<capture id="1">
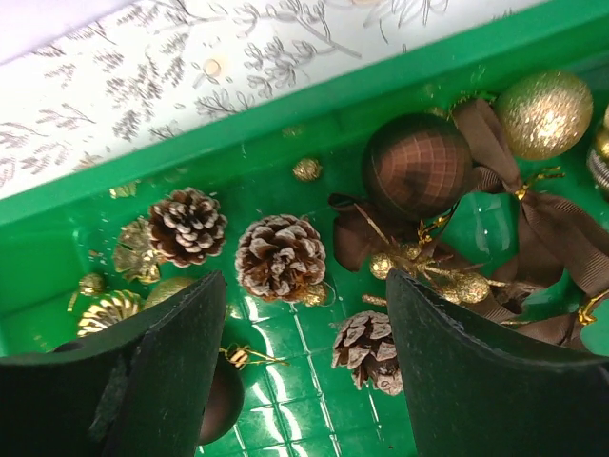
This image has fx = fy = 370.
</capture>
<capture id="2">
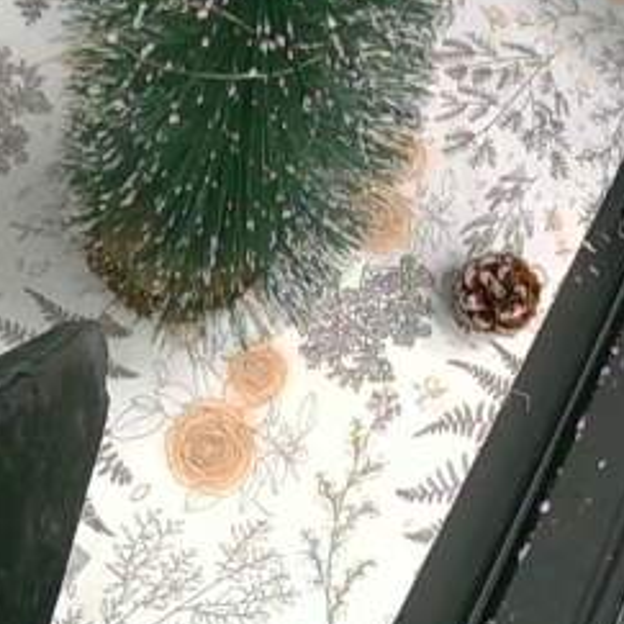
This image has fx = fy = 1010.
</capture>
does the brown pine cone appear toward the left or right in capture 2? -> Right.
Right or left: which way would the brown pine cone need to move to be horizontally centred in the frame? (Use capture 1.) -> Right.
